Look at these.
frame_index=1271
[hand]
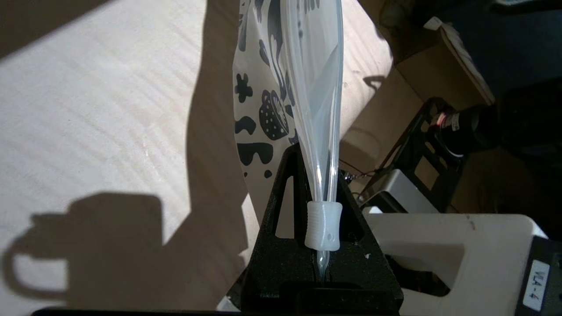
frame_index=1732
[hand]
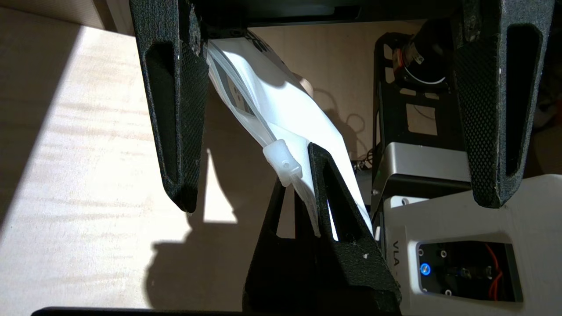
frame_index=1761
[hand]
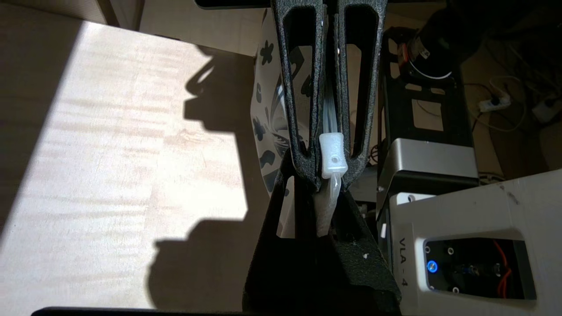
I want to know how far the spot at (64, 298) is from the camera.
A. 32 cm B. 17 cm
B
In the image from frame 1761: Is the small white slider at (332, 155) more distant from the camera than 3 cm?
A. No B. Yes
B
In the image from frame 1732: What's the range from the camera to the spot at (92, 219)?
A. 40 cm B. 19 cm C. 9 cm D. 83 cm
B
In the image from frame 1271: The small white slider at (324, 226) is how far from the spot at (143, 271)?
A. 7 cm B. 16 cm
B
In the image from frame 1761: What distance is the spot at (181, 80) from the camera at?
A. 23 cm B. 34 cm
A
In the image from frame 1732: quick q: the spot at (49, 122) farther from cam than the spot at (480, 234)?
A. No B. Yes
A
